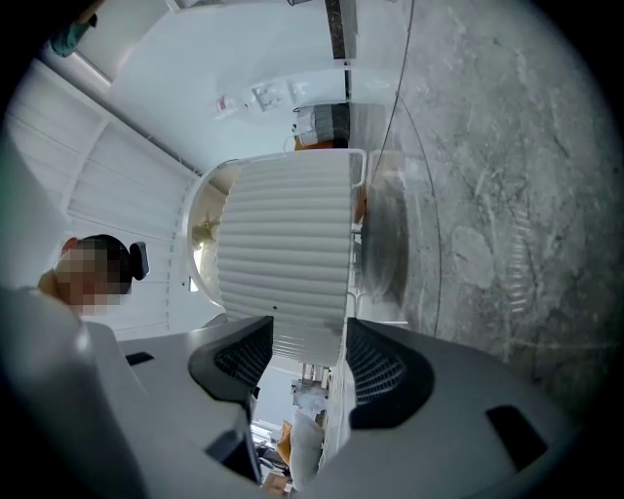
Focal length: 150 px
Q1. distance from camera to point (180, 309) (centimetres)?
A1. Looking through the camera, point (180, 309) is about 204.8 cm away.

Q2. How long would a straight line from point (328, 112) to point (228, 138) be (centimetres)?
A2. In the real scene, point (328, 112) and point (228, 138) are separated by 154.7 cm, point to point.

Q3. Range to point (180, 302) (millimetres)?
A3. The distance between the lens and point (180, 302) is 2057 mm.

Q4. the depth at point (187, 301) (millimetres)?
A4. Relative to the camera, point (187, 301) sits at a depth of 2304 mm.

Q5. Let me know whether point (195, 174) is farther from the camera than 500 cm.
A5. no

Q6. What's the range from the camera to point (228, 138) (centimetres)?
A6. From the lens, point (228, 138) is about 161.1 cm away.

